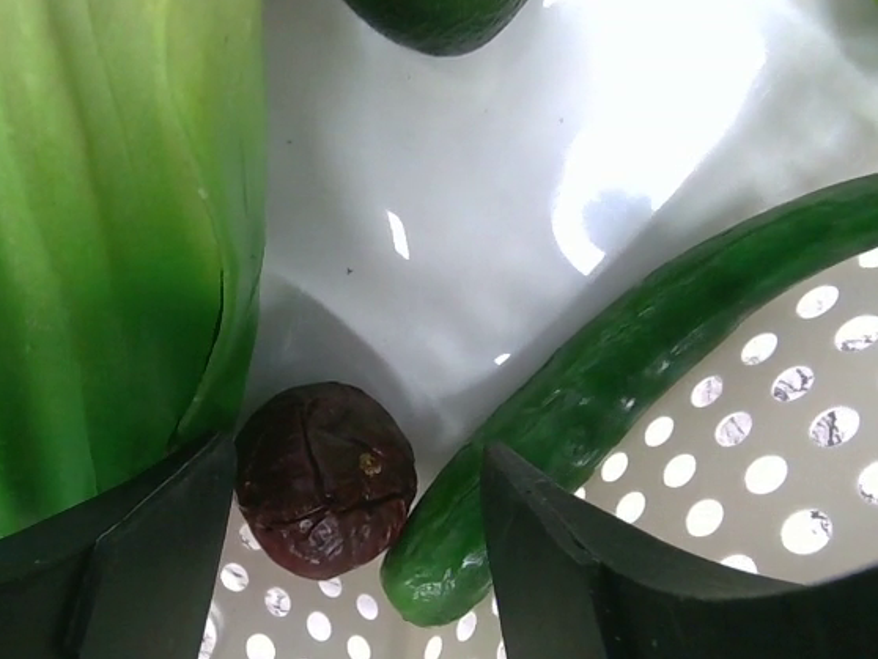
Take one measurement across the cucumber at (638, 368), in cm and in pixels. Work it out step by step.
Real span ≈ 14.3 cm
Endpoints: (387, 594), (847, 181)
Span in pixels = sqrt((847 - 387)^2 + (594 - 181)^2) = 618 px
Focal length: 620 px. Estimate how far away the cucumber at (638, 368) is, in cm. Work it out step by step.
Distance = focal length * real span / span in pixels = 620 * 14.3 / 618 = 14.3 cm
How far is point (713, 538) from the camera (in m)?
0.114
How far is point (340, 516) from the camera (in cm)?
15.5
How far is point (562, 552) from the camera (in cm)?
8.4
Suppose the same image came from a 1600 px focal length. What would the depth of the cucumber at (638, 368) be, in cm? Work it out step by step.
Distance = focal length * real span / span in pixels = 1600 * 14.3 / 618 = 37.0 cm
